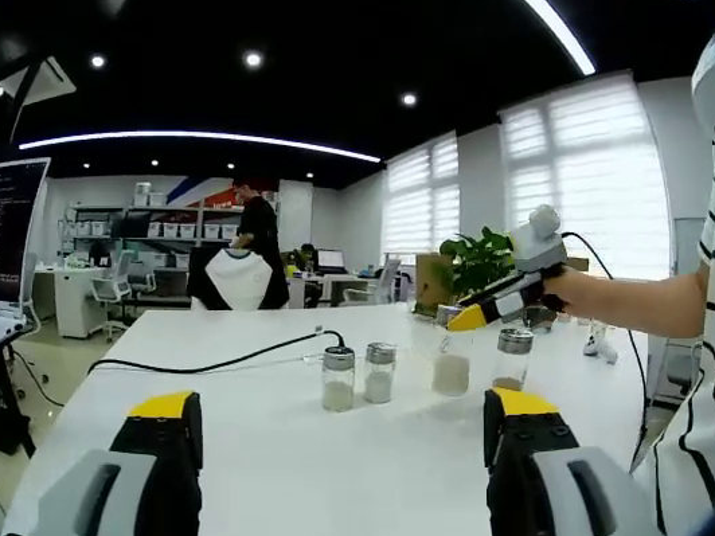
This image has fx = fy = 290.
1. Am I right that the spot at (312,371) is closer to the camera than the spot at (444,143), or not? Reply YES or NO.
YES
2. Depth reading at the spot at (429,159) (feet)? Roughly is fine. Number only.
12
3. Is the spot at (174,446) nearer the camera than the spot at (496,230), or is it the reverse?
spot at (174,446)
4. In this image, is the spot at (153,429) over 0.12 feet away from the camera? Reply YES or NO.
YES
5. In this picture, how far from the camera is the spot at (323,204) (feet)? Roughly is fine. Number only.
19
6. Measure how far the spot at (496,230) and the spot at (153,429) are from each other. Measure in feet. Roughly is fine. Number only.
10
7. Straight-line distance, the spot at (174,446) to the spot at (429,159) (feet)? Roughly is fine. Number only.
13
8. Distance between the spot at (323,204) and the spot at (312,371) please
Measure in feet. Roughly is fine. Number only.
18
